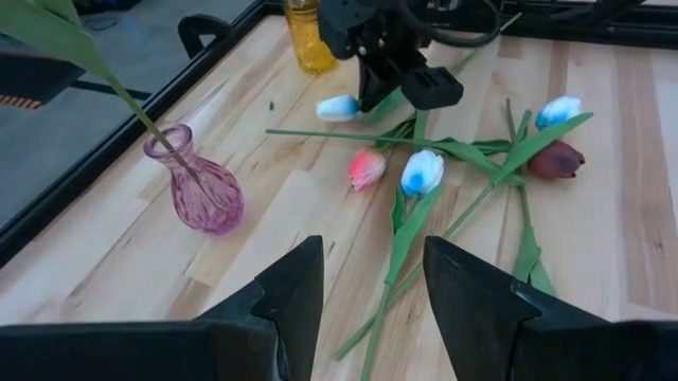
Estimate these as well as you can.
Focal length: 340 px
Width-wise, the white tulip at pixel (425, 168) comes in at 38 mm.
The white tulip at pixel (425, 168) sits 319 mm from the camera.
